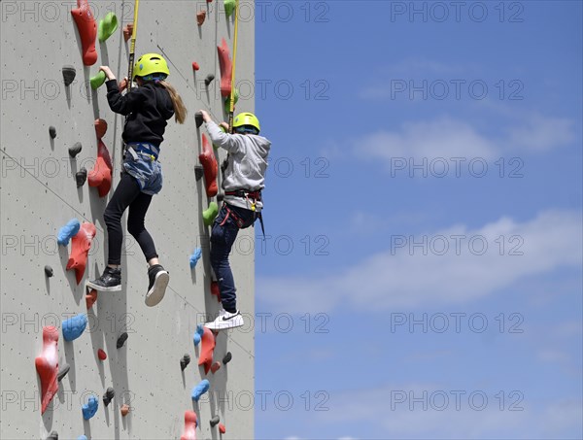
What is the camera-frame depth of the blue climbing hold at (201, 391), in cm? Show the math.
Edge pixels: (191, 398), (209, 381)
True size across the view ≈ 18.9 cm
Size in pixels = sqrt((209 - 191)^2 + (398 - 381)^2) = 25 px
Focal length ≈ 2310 px
Distance from the camera = focal length * true size / size in pixels = 2310 * 18.9 / 25 = 1746.4 cm
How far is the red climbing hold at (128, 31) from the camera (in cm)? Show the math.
Edge pixels: (128, 22), (126, 42)
True size across the view ≈ 12.8 cm
Size in pixels = sqrt((128 - 126)^2 + (42 - 22)^2) = 20 px
Distance from the camera = focal length * true size / size in pixels = 2310 * 12.8 / 20 = 1478.4 cm
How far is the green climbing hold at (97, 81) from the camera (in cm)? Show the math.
Edge pixels: (90, 86), (105, 74)
True size across the view ≈ 11.3 cm
Size in pixels = sqrt((105 - 90)^2 + (86 - 74)^2) = 19 px
Distance from the camera = focal length * true size / size in pixels = 2310 * 11.3 / 19 = 1373.8 cm
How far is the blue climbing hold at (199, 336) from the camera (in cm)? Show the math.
Edge pixels: (202, 324), (194, 345)
True size across the view ≈ 17.6 cm
Size in pixels = sqrt((202 - 194)^2 + (345 - 324)^2) = 22 px
Distance from the camera = focal length * true size / size in pixels = 2310 * 17.6 / 22 = 1848.0 cm
